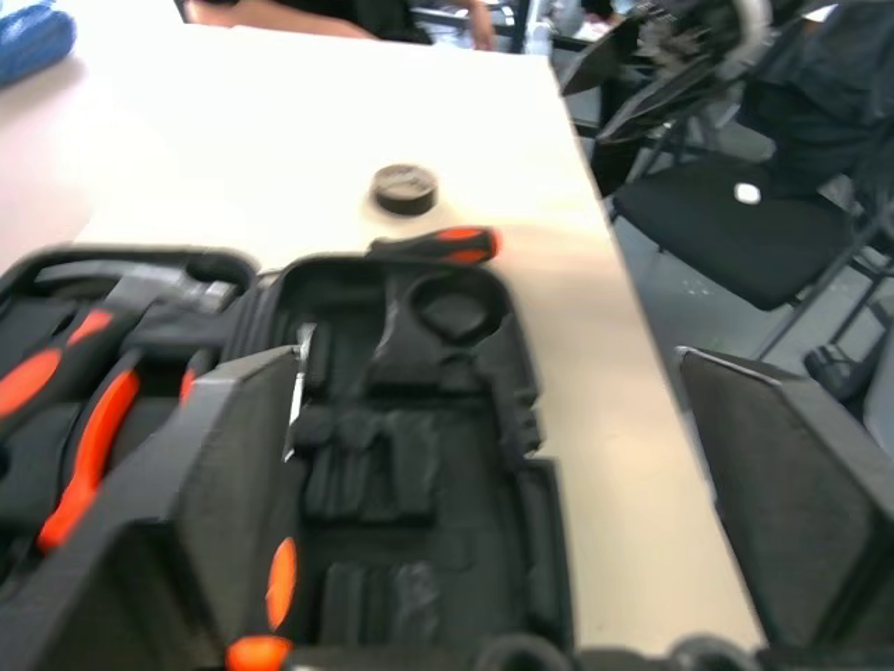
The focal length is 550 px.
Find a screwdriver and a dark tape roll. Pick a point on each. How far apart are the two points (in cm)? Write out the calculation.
Screwdriver: at (464, 243), depth: about 38.0 cm
Dark tape roll: at (405, 189), depth: about 43.6 cm
Difference across the image: about 6.9 cm
Depth difference = 43.6 - 38.0 = 5.6 cm
Straight-line distance = sqrt(difference across the image^2 + depth difference^2) = sqrt(6.9^2 + 5.6^2) = 8.9 cm
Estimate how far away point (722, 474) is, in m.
0.08
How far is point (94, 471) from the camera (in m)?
0.23
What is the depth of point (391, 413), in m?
0.27
